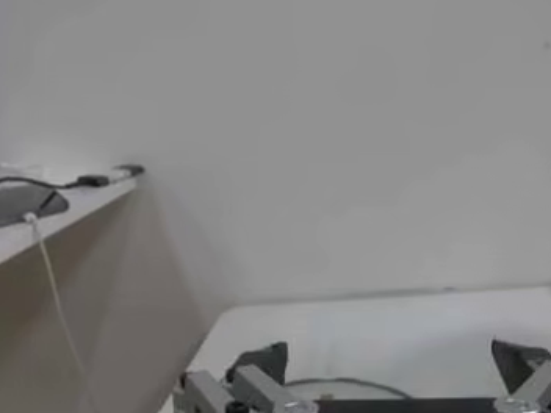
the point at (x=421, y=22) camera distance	61.4 centimetres.
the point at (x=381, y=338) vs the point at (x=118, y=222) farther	The point at (x=118, y=222).
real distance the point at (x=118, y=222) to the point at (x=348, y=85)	38.8 centimetres.
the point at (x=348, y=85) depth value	65.8 centimetres.
